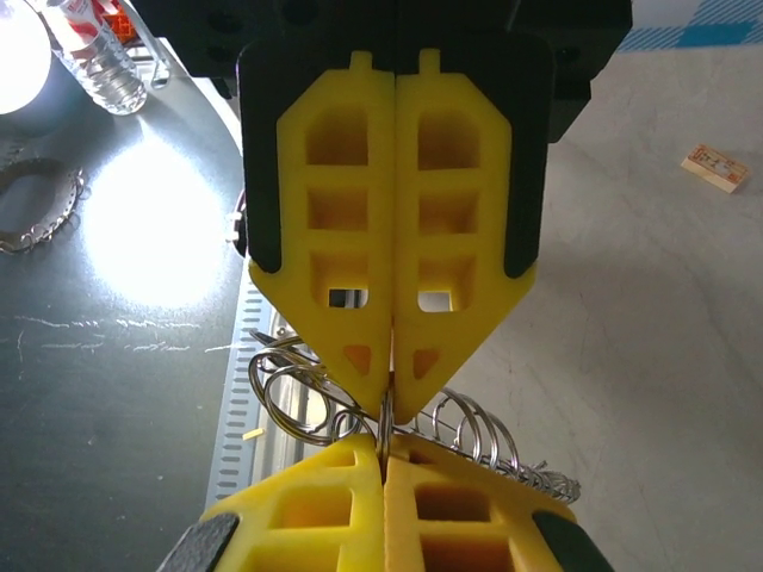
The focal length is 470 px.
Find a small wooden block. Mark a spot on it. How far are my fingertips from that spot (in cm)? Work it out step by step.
Where the fingertips would meet: pixel (383, 464), depth ≈ 9.3 cm
Small wooden block: pixel (715, 167), depth ≈ 51.4 cm
Forward = object depth - fingertip depth = 51.4 - 9.3 = 42.1 cm
Right of the fingertips ≈ 37.5 cm
Down from the fingertips ≈ -16.8 cm
Total distance = sqrt(forward^2 + right^2 + down^2) = sqrt(42.1^2 + 37.5^2 + (-16.8)^2) = 58.8 cm
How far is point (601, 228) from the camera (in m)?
0.512
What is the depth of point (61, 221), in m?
0.577
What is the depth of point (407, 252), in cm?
8.1
